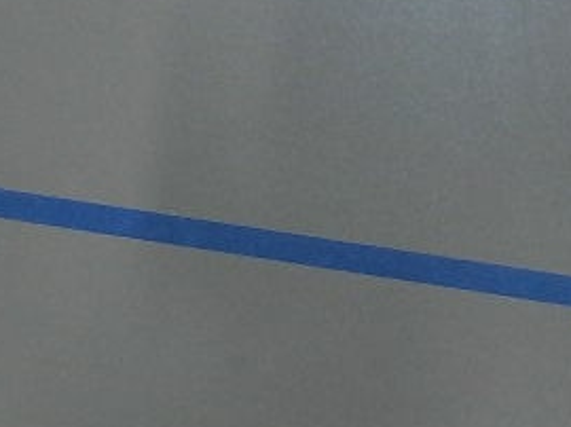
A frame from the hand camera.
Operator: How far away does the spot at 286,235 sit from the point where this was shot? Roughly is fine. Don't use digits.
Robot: thirteen inches
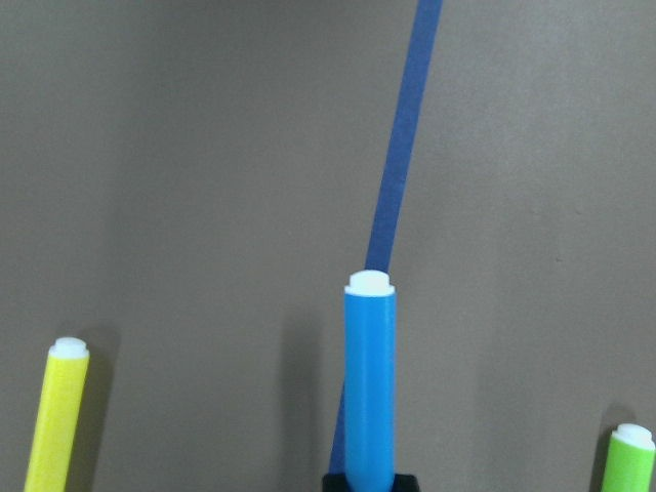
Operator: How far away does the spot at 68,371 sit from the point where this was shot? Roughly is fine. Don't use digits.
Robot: eight inches
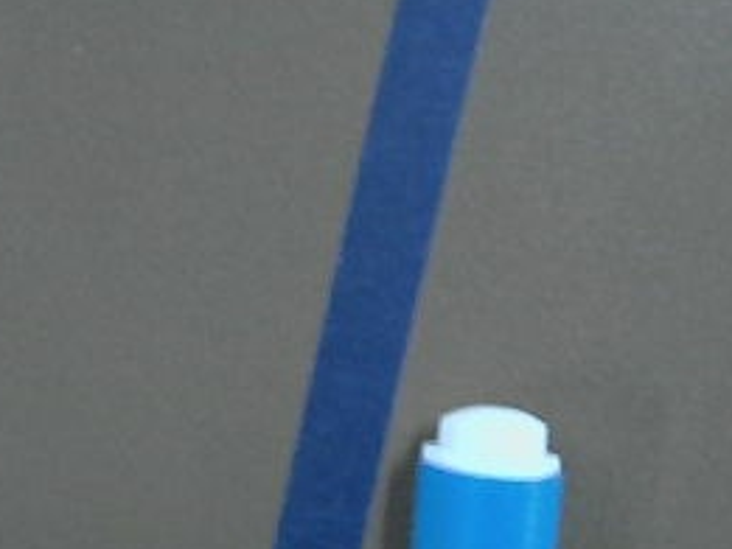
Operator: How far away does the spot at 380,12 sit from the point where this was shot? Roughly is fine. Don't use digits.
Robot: six inches
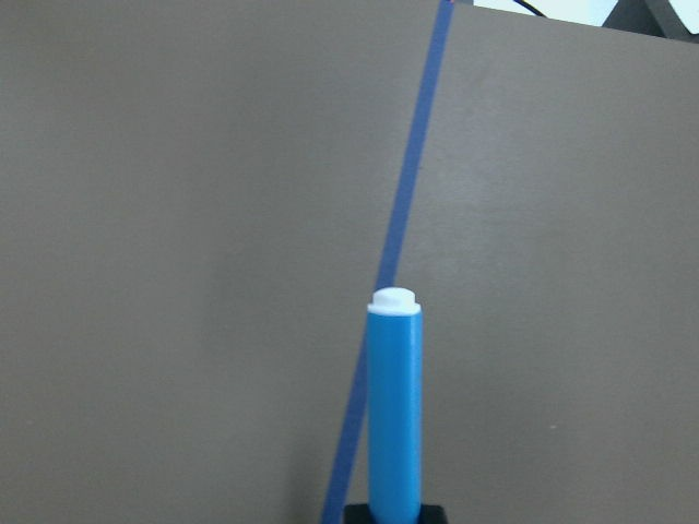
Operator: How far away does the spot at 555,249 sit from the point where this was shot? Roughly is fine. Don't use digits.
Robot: eleven inches
